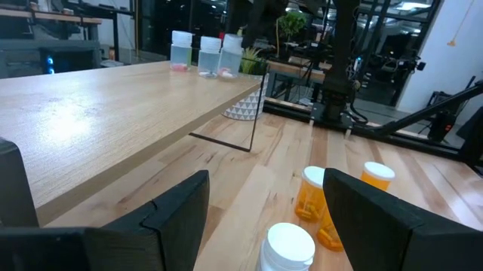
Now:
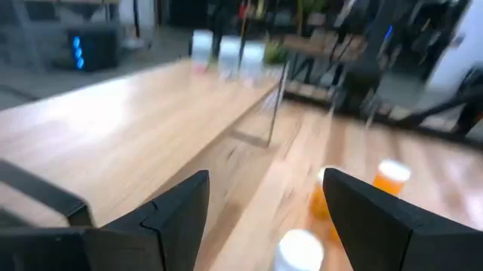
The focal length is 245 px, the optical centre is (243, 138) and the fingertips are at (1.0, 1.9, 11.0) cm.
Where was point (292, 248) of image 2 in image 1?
[281, 237]
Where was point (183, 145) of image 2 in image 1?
[157, 124]
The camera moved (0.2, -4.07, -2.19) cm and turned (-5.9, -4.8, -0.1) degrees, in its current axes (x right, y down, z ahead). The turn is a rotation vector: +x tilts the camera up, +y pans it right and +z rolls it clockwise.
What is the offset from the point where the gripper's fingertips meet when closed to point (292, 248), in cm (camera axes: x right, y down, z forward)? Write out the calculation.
In image 1: (281, 237)
Lens distortion: small
Without the rotation = (281, 237) rotated by (5.9, 4.8, 0.1) degrees = (300, 210)
Shift in y = 210 - 248 = -38 px
Pixels from centre = 210 - 138 = 72 px
Depth = (focal length * move down - pixels from centre * move ahead) / shift = (245 * (-4.07) - 72 * (-2.19)) / (-38) = (-997.15 - (-157.68)) / (-38) = -839.47 / (-38) = 22.1 cm
Right of the camera = (x - centre x) * depth / focal length = (292 - 243) * 22.1 / 245 = 4.4 cm
Down from the camera = (y - centre y) * depth / focal length = (248 - 138) * 22.1 / 245 = 9.9 cm
From the fingertips = (right, down, depth) - fingertips = (4.4, 9.9, 22.1) - (1.0, 1.9, 11.0) = (3.4, 8.0, 11.1) cm
Would the fingertips close on that exact spot? no
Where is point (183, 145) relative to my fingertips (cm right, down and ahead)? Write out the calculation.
In image 1: (157, 124)
Lens distortion: small
Without the rotation = (157, 124) rotated by (5.9, 4.8, 0.1) degrees = (179, 99)
Shift in y = 99 - 145 = -46 px
Pixels from centre = 99 - 138 = -39 px
Depth = (focal length * move down - pixels from centre * move ahead) / shift = (245 * (-4.07) - (-39) * (-2.19)) / (-46) = (-997.15 - 85.41) / (-46) = -1082.56 / (-46) = 23.5 cm
Right of the camera = (x - centre x) * depth / focal length = (183 - 243) * 23.5 / 245 = -5.8 cm
Down from the camera = (y - centre y) * depth / focal length = (145 - 138) * 23.5 / 245 = 0.7 cm
From the fingertips = (right, down, depth) - fingertips = (-5.8, 0.7, 23.5) - (1.0, 1.9, 11.0) = (-6.8, -1.2, 12.5) cm
Would the fingertips close on that exact spot? no
